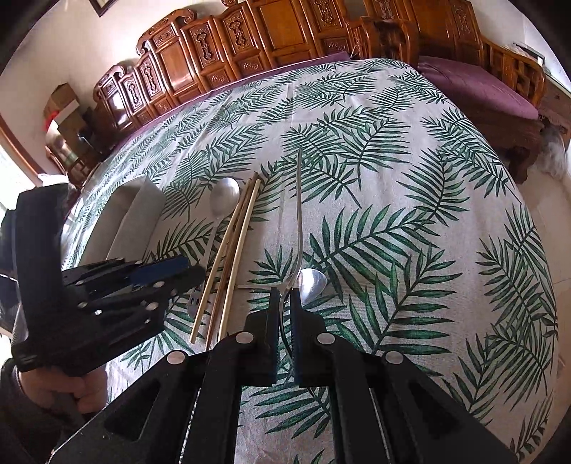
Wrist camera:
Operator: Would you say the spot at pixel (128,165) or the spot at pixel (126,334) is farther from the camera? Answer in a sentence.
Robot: The spot at pixel (128,165), it's more distant.
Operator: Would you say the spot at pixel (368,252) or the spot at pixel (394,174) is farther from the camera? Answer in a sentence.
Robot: The spot at pixel (394,174), it's more distant.
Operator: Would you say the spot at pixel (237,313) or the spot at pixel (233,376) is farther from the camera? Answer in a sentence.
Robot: The spot at pixel (237,313), it's more distant.
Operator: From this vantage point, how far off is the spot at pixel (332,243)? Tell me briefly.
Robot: Roughly 18.8 centimeters.
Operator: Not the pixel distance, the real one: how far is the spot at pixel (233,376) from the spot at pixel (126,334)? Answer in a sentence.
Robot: My estimate is 7.4 centimeters.
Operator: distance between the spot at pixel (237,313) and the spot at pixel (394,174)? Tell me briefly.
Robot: Estimated: 20.9 centimeters.
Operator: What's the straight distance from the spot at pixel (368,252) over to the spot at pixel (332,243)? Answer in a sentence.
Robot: I'd say 3.2 centimeters.
